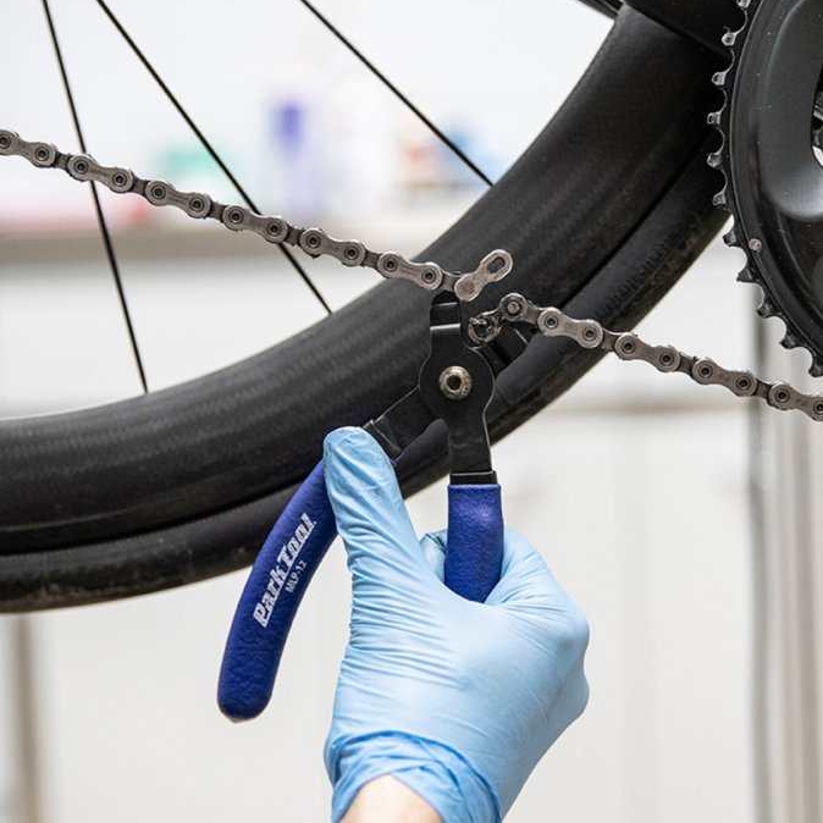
Q: How far should the jaws open to grab the blue foam grip handle near 274,598?
A: Roughly 18 mm.
Q: Give an estimate of the overall length of the master link pliers.
A: Around 153 mm long.
Q: Need the blue foam grip handle near 274,598's length.
A: Looks like 85 mm.
